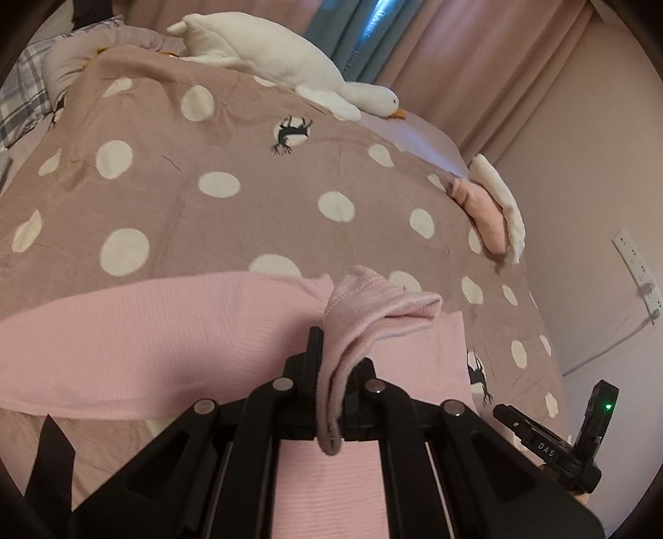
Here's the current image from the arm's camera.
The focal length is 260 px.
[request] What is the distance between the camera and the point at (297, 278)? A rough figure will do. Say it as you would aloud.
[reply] three hundred nine millimetres
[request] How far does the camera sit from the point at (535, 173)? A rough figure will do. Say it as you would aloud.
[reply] one thousand twenty millimetres
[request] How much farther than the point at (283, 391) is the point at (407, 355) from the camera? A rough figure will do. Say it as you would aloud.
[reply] two hundred twenty-two millimetres
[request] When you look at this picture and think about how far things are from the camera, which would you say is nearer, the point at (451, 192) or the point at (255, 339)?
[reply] the point at (255, 339)
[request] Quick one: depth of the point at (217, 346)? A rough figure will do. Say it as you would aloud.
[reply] two hundred twenty millimetres
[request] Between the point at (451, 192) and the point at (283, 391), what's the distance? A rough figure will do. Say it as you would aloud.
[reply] six hundred forty-two millimetres
